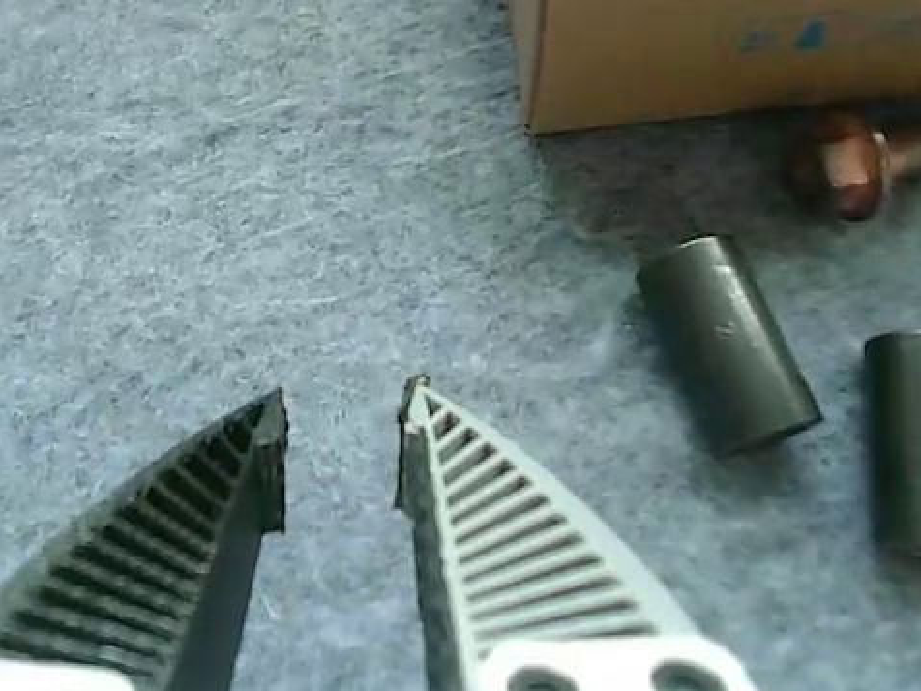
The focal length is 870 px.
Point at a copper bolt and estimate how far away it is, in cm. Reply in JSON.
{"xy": [844, 163], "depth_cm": 15.0}
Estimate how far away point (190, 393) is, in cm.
17.2
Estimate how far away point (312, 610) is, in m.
0.154
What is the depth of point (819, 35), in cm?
14.7
